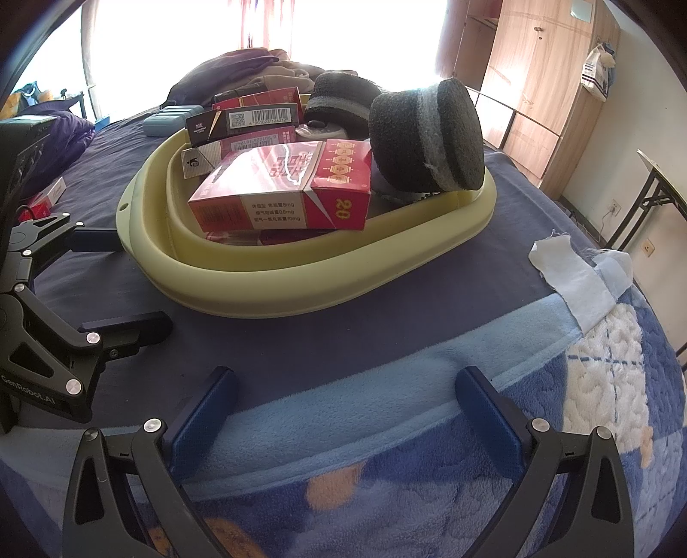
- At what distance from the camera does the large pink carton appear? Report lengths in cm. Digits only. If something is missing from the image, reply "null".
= 10.3
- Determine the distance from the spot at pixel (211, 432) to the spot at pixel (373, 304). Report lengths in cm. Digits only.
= 10.0
